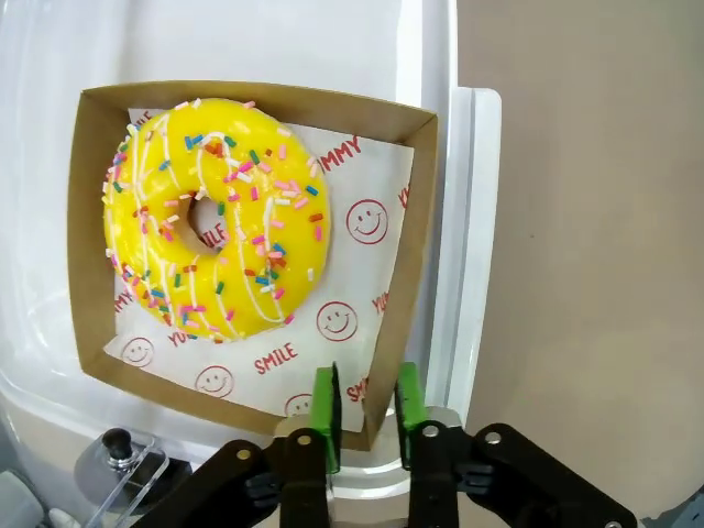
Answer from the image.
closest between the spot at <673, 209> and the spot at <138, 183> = spot at <138, 183>
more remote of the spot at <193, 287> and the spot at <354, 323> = spot at <354, 323>
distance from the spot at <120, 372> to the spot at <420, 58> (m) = 0.19
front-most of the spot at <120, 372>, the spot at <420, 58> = spot at <420, 58>
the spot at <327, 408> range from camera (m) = 0.12
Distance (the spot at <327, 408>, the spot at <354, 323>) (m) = 0.05
